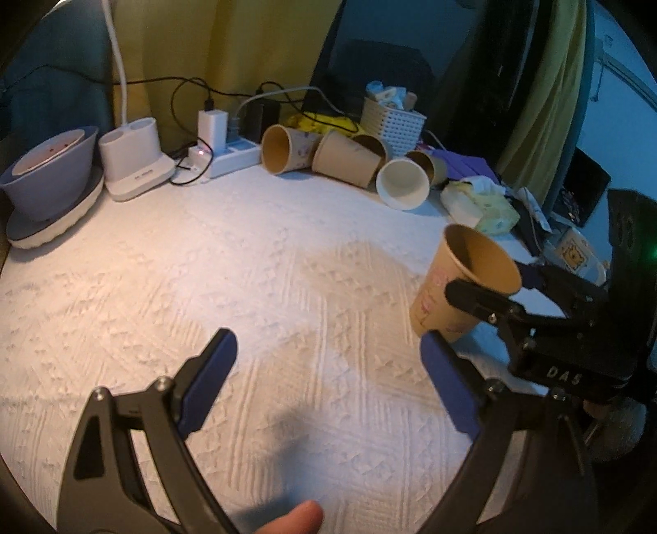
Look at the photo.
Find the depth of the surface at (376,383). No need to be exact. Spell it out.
One hundred sixty-four millimetres.
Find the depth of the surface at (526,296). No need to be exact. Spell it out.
Two hundred seventy-three millimetres.
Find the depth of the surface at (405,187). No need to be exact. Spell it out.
Three hundred twenty-seven millimetres.
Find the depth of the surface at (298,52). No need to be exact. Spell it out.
Two hundred ninety-one millimetres.
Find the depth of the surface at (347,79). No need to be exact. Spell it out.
Four hundred seventy-two millimetres.
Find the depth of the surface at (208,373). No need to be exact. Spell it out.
Eighty-three millimetres.
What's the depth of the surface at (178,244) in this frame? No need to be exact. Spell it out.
Two hundred ten millimetres.
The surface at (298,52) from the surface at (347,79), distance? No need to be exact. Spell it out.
Two hundred twenty-seven millimetres.
